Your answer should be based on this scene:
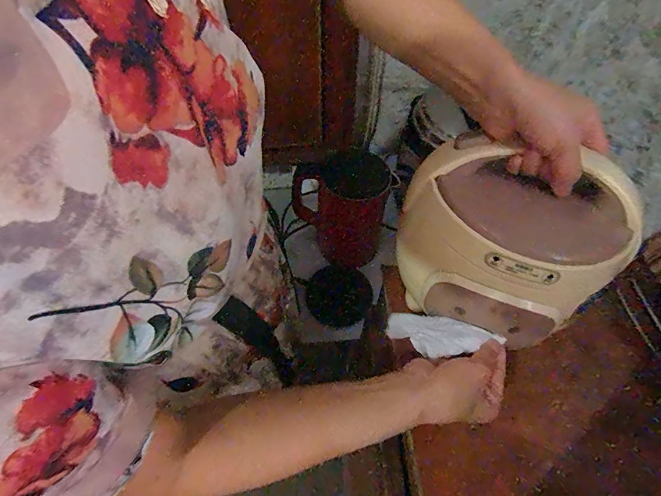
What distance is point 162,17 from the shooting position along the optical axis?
0.18 meters

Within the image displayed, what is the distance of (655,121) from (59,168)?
2.529 ft

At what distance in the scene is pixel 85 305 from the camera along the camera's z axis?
0.17 meters

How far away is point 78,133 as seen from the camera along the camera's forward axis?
0.16 metres

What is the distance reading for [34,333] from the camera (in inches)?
6.24

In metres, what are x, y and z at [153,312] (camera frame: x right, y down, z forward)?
(-0.104, 0.038, 0.210)

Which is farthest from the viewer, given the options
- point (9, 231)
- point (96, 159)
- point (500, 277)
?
point (500, 277)

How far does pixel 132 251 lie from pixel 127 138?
2.36 inches

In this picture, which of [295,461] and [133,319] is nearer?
[133,319]

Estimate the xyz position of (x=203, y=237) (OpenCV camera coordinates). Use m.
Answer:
(-0.078, -0.007, 0.221)

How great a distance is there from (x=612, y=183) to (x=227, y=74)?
13.60 inches

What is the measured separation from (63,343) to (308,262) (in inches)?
24.09

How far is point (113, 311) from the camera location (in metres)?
0.19

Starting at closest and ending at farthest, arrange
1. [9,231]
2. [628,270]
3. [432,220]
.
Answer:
[9,231], [432,220], [628,270]

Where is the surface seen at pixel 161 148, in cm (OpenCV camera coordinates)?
(-9.3, -5.5, 19.7)

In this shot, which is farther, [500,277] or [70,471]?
[500,277]

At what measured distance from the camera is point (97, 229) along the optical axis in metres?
0.18

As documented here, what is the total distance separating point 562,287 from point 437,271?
0.371ft

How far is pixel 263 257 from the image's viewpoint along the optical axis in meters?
0.44

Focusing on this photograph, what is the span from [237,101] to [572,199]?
12.77 inches

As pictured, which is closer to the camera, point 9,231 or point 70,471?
point 9,231

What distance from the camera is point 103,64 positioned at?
169 mm

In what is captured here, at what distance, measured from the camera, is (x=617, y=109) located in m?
0.62
